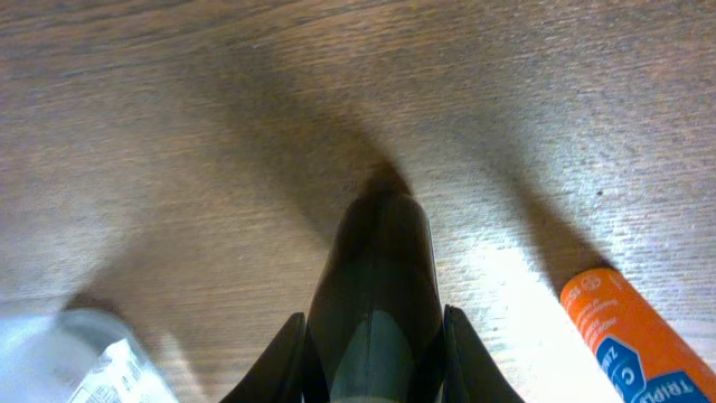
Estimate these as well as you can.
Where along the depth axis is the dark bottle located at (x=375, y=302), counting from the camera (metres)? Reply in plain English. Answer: The dark bottle located at (x=375, y=302) has a depth from the camera of 0.08 metres.
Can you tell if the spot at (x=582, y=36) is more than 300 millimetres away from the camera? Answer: Nope.
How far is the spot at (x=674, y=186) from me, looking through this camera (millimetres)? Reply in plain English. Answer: Relative to the camera, the spot at (x=674, y=186) sits at a depth of 136 millimetres.
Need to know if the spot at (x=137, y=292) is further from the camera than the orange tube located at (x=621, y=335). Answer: Yep.
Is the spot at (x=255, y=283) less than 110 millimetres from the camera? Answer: Nope.
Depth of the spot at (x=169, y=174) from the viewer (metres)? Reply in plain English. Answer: The camera is separated from the spot at (x=169, y=174) by 0.14 metres.
